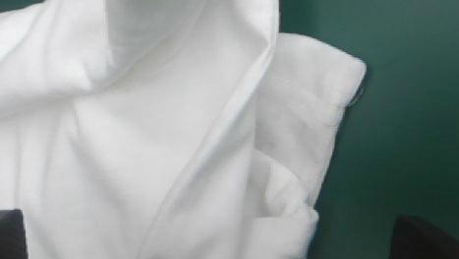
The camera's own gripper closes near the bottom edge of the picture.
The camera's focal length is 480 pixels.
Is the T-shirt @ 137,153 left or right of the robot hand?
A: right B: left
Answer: B
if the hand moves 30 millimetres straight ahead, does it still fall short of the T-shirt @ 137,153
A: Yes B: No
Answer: A
